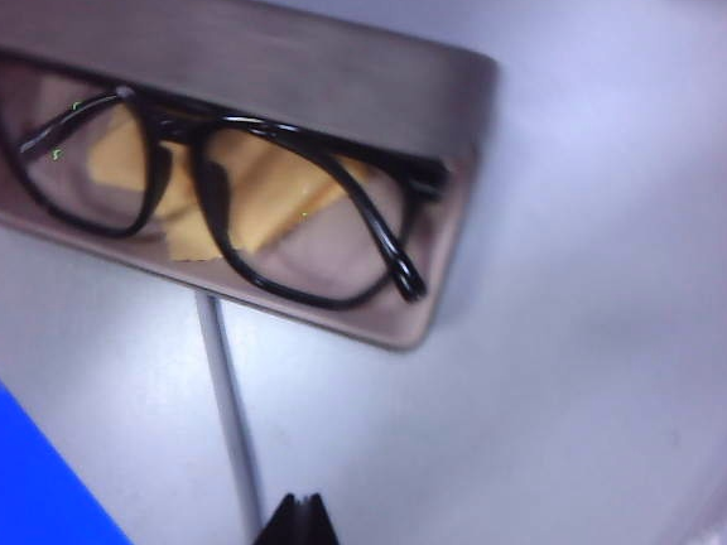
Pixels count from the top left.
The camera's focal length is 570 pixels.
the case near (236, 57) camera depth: 0.091 meters
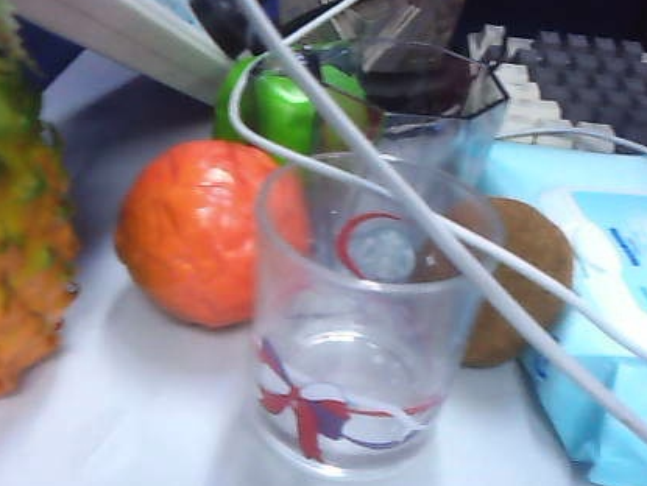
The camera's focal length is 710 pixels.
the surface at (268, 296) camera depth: 0.225 meters
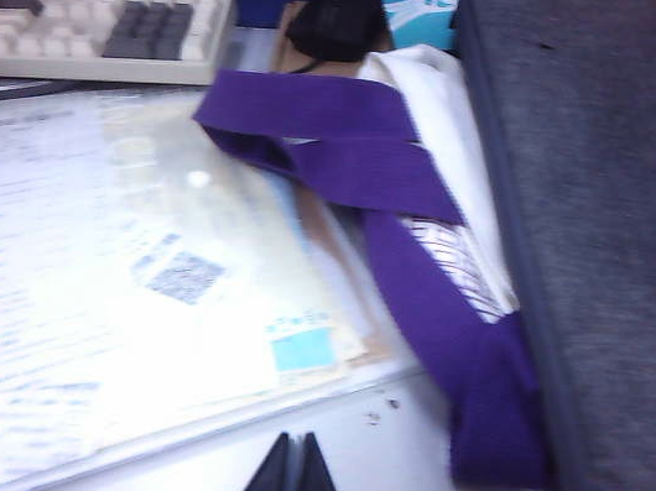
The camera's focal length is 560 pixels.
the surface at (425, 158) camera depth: 0.258 meters
